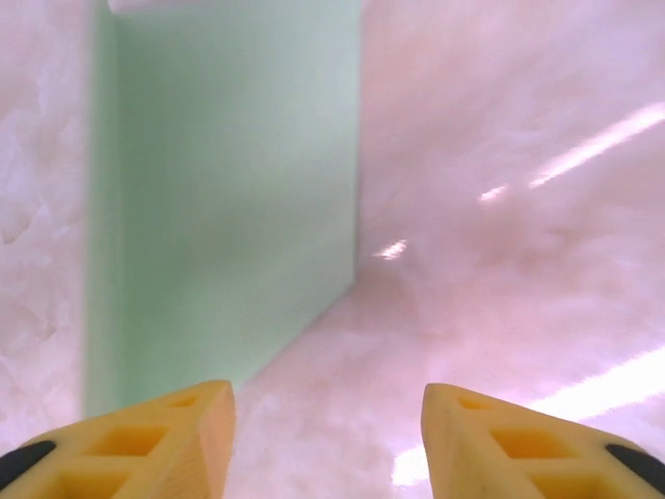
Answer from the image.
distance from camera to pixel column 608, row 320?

12.4 centimetres

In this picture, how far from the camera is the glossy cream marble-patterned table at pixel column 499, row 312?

13.1 centimetres

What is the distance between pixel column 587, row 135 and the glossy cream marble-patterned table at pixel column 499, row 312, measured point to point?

5.9 centimetres

